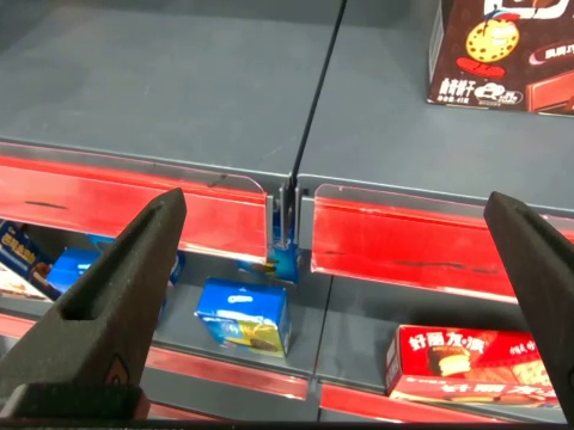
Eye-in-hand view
How far is point x=481, y=315 from where the picture was taken?
A. 223.7 cm B. 54.9 cm C. 110.9 cm
-> B
From the camera, how far is the red box at x=469, y=357?
A. 82.5 cm B. 41.6 cm
-> B
Determine the distance from the red box at x=469, y=357 to point x=139, y=270.
A. 20.6 cm B. 42.6 cm
-> B
